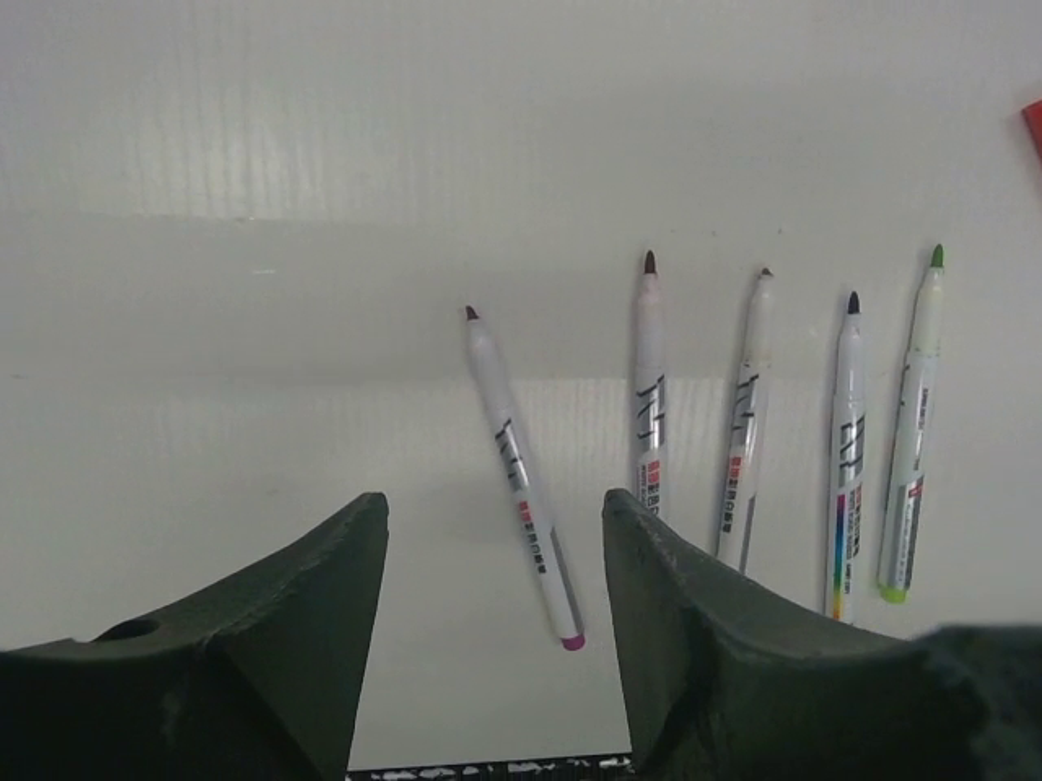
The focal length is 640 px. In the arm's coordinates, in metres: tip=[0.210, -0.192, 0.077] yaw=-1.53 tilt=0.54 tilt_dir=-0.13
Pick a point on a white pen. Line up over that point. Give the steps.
White pen: pixel (485, 365)
Where the gripper would land: (482, 415)
Gap right in the picture ≈ 0.002 m
Gap up in the picture ≈ 0.018 m
Picture right, in the arm's axes = (cos(yaw), sin(yaw)) = (cos(-1.53), sin(-1.53)) = (0.041, -0.999)
Picture up, in the arm's axes = (-sin(yaw), cos(yaw)) = (0.999, 0.041)
Move = gap right × picture right + gap up × picture up = 0.002 × (0.041, -0.999) + 0.018 × (0.999, 0.041) = (0.018, -0.001) m
Goal = tip + move = (0.210, -0.192) + (0.018, -0.001) = (0.228, -0.193) m
Length of the move = √(0.018² + (-0.001)²) = 0.018 m
Lined up before the move (within 0.02 m)? 0.018 < 0.02, so yes
